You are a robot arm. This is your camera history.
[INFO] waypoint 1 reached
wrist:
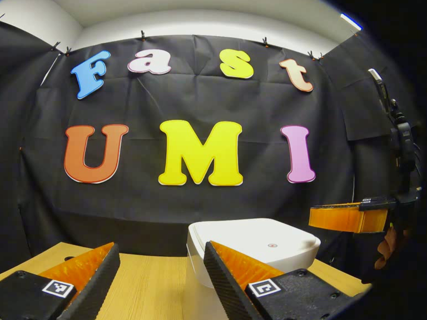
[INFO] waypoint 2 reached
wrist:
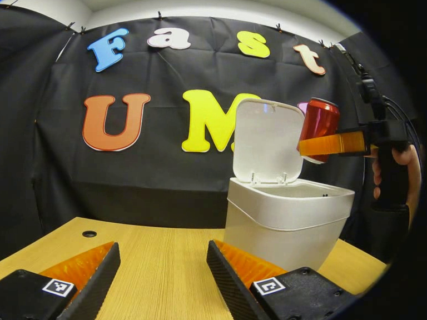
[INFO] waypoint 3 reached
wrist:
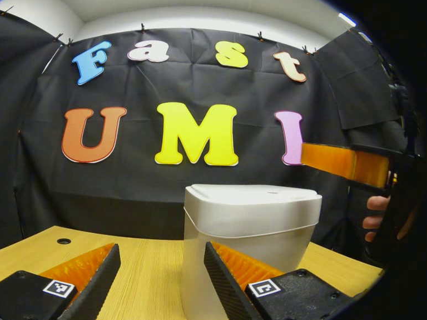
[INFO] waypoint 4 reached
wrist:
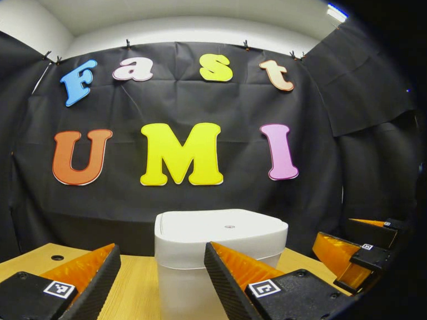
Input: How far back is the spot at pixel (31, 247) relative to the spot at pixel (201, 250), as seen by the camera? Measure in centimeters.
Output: 20.0 centimetres
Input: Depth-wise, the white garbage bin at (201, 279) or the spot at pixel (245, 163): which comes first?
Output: The white garbage bin at (201, 279)
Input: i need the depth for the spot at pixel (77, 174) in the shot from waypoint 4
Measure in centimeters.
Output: 56.4 centimetres
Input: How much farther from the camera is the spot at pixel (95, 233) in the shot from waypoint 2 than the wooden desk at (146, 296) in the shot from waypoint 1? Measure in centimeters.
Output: 13.2 centimetres
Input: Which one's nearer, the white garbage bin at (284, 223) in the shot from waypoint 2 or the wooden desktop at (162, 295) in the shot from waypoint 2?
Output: The white garbage bin
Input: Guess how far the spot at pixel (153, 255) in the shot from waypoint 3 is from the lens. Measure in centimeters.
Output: 45.7 centimetres
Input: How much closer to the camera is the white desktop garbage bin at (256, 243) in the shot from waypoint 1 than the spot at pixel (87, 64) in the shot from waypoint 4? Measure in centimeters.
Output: 46.3 centimetres
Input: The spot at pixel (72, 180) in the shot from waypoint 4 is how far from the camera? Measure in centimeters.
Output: 54.8 centimetres
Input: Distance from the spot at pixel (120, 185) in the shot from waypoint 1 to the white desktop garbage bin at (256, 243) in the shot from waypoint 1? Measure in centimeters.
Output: 55.1 centimetres
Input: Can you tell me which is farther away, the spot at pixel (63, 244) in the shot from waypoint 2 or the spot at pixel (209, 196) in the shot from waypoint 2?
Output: The spot at pixel (209, 196) in the shot from waypoint 2
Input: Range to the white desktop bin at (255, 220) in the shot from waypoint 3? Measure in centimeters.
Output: 18.6 centimetres
